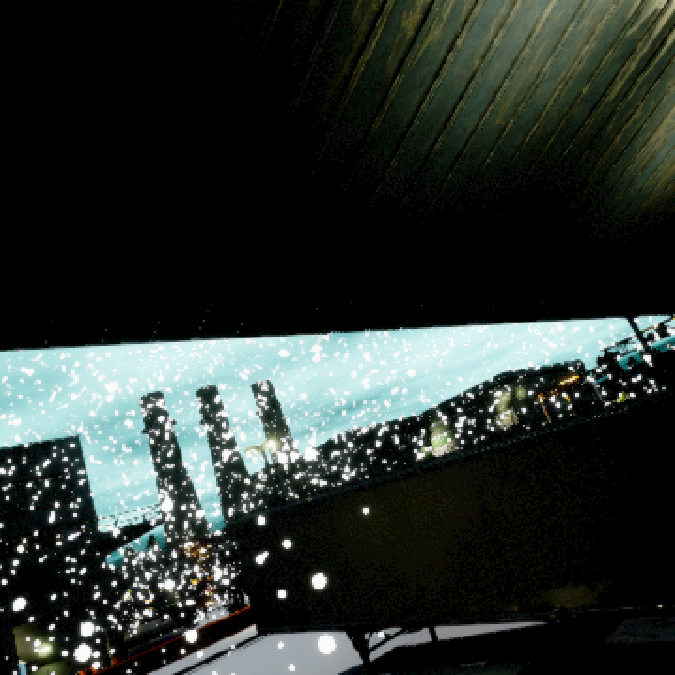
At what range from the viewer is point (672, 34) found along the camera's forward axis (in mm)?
7166

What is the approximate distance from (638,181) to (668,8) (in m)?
3.06

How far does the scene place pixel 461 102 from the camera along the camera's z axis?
229 inches

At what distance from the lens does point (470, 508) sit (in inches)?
415

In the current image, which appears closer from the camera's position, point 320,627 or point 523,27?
point 523,27

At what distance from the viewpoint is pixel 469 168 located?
261 inches

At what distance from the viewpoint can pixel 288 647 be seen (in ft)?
77.7

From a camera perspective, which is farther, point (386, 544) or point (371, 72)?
point (386, 544)

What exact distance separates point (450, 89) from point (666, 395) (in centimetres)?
534

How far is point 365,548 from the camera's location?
12.3 metres

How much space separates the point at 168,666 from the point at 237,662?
743cm

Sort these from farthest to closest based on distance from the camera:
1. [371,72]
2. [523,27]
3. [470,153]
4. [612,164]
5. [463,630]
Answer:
1. [463,630]
2. [612,164]
3. [470,153]
4. [523,27]
5. [371,72]

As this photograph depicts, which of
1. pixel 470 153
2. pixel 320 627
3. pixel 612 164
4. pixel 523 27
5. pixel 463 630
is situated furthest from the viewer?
pixel 463 630

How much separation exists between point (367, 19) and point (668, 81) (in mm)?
5273

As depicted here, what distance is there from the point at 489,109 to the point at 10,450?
39923mm

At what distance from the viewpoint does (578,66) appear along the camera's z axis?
6.52 metres

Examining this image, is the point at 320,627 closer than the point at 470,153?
No

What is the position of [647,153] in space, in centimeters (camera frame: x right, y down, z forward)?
(450, -269, 891)

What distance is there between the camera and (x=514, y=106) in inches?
249

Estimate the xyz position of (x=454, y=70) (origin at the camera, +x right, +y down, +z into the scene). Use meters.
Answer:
(1.05, -2.43, 5.47)

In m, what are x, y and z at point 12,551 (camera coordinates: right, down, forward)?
(-19.43, 12.75, 35.31)

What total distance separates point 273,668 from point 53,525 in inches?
911

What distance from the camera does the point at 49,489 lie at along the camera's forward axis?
126 feet
